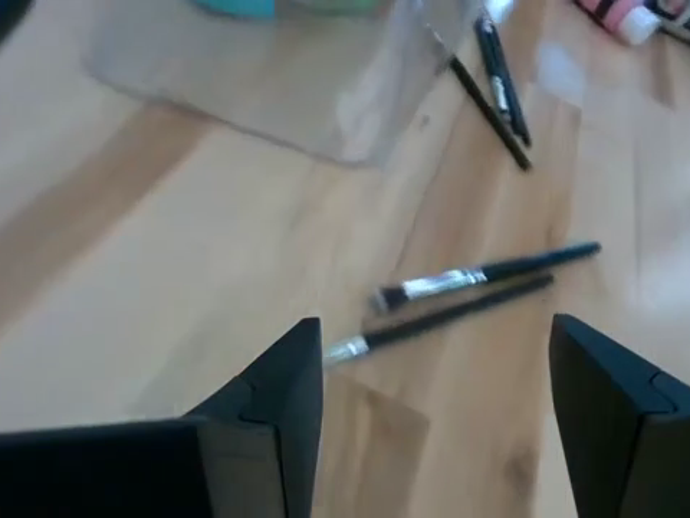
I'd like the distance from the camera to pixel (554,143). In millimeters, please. 285 mm
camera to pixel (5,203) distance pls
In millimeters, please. 168 mm
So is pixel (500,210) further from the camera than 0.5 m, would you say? no
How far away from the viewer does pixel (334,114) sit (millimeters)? 241 mm
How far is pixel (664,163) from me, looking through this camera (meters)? 0.312 m
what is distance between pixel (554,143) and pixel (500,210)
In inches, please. 3.4 in
